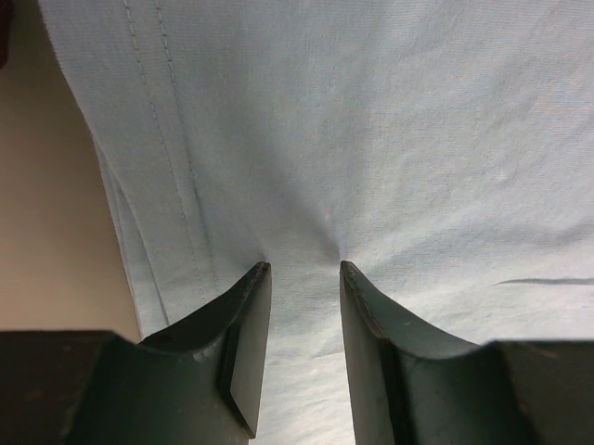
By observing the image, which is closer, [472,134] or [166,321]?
[472,134]

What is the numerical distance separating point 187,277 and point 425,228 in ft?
0.34

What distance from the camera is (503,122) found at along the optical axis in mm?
132

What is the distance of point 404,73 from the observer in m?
0.12

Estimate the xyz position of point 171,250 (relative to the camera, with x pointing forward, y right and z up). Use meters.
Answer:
(0.142, -0.051, -0.011)

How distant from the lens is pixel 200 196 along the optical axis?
130 millimetres

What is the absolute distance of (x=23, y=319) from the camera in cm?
15.2

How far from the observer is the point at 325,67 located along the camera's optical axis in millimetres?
110

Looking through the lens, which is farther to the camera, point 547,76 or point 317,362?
point 317,362

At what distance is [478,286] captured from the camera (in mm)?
190

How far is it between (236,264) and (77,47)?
0.09 metres

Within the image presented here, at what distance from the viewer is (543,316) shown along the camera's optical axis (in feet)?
0.72

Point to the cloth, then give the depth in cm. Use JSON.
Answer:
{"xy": [390, 139], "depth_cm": 12.9}

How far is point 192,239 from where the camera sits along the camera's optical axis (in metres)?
0.14

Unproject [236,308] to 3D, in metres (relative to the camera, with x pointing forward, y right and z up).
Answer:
(0.094, -0.017, -0.022)

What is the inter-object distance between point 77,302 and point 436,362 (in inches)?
6.09

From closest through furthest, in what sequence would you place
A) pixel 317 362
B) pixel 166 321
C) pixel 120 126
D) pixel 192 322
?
pixel 192 322 < pixel 120 126 < pixel 166 321 < pixel 317 362

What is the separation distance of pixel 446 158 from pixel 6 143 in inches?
5.81
